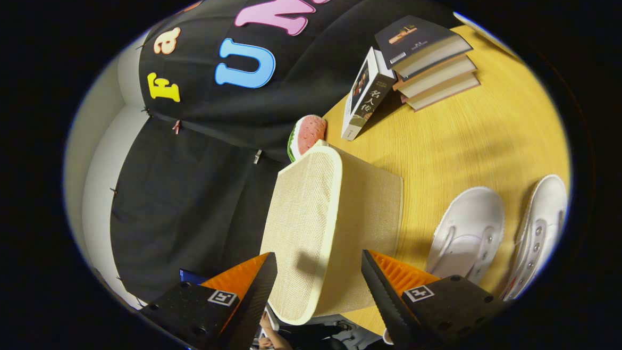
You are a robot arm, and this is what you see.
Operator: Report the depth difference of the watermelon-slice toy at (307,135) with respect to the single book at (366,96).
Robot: ~0.328 metres
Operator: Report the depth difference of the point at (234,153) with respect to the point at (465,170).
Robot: ~0.958 metres
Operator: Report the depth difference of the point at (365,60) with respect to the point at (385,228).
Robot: ~0.118 metres
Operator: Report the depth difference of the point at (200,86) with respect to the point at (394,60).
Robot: ~0.495 metres
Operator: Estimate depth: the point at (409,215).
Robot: ~0.254 metres
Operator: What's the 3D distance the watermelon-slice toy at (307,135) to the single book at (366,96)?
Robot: ~0.350 metres
